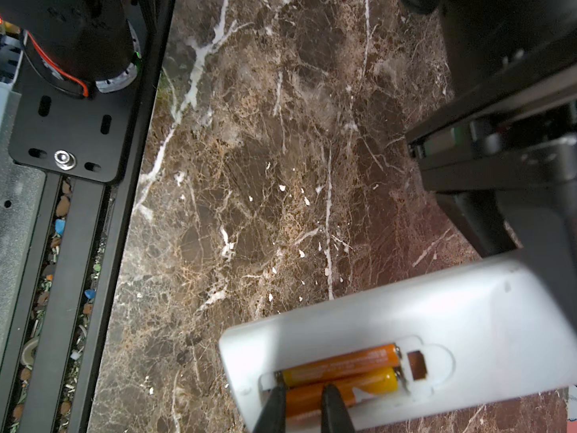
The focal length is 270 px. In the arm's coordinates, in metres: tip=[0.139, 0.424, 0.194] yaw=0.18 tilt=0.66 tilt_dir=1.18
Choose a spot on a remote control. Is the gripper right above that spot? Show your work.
Remote control: at (481, 315)
Where the gripper would land: (298, 400)
Gap right in the image: about 0.053 m
Gap up in the image: about 0.028 m
Image right, in the arm's axes = (cos(yaw), sin(yaw)) = (cos(0.18), sin(0.18)) = (0.984, 0.179)
Image up, in the arm's axes = (-sin(yaw), cos(yaw)) = (-0.179, 0.984)
Move = gap right * image right + gap up * image up = 0.053 * (0.984, 0.179) + 0.028 * (-0.179, 0.984) = (0.047, 0.037) m
Goal = tip + move = (0.139, 0.424) + (0.047, 0.037) = (0.186, 0.461) m
Length of the move = sqrt(0.047^2 + 0.037^2) = 0.060 m
Lined up (within 0.02 m)? 0.060 >= 0.02, so no
